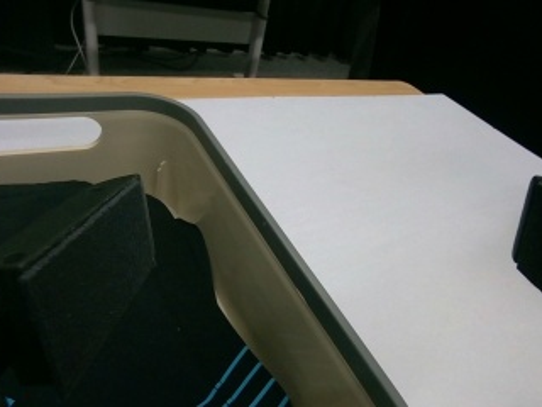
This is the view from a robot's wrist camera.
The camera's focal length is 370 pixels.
- Between the spot at pixel (402, 336) and the garment at pixel (176, 338), what's the distance, in inches?
- 6.2 inches
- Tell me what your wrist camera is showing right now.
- A plastic bin holding dark fabric sits on a table, with a white surface beside it. Black gripper parts show at the left and right edges, and the background is dark with some pale furniture legs.
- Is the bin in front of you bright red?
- No, the bin is beige with a grey rim.
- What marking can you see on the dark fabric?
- It has several thin blue stripes.
- Depth to the garment at pixel (176, 338), please. Report lengths in inches.
- 8.4 inches
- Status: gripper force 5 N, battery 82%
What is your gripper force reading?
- 5 N
